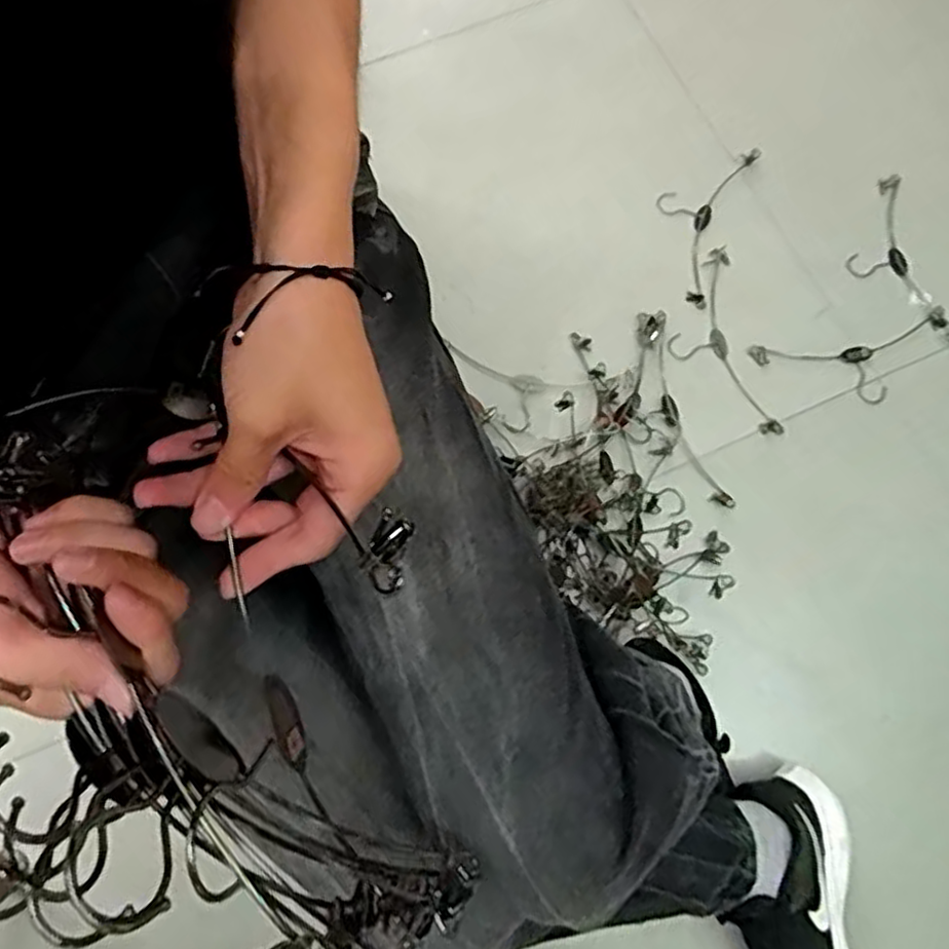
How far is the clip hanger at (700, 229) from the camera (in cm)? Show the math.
Edge pixels: (756, 147), (696, 308)
Actual size ≈ 25.2 cm
Size in the image = sqrt((756 - 696)^2 + (308 - 147)^2) = 172 px
Focal length ≈ 720 px
Depth = focal length * actual size / size in the image = 720 * 25.2 / 172 = 105.5 cm
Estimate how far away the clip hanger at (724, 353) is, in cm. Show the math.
Edge pixels: (713, 248), (774, 436)
Actual size ≈ 27.6 cm
Size in the image = sqrt((774 - 713)^2 + (436 - 248)^2) = 198 px
Depth = focal length * actual size / size in the image = 720 * 27.6 / 198 = 100.4 cm
